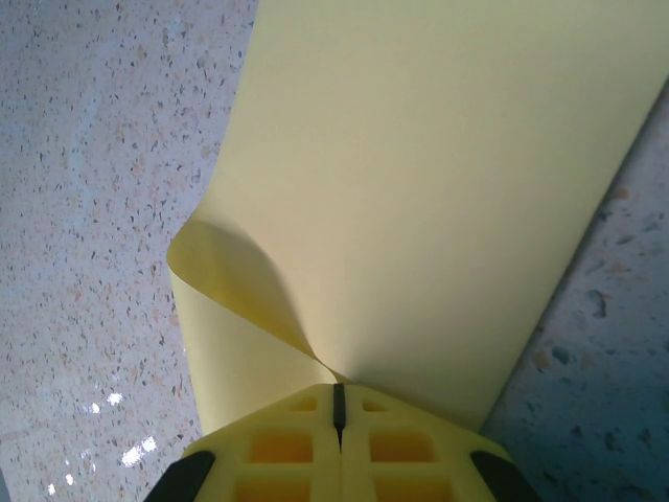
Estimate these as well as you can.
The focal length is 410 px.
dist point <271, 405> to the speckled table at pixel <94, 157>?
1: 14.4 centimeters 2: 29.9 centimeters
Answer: 1
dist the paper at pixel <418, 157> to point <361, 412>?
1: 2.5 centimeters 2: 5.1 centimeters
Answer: 2
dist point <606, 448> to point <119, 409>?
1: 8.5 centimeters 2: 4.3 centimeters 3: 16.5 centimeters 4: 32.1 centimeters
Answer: 3
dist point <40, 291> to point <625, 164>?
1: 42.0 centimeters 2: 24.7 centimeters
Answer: 2
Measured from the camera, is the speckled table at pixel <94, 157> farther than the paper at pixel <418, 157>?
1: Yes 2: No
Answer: 1
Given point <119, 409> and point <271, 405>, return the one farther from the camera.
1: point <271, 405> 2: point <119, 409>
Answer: 2
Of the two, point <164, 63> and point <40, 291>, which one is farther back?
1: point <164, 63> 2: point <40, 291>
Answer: 2
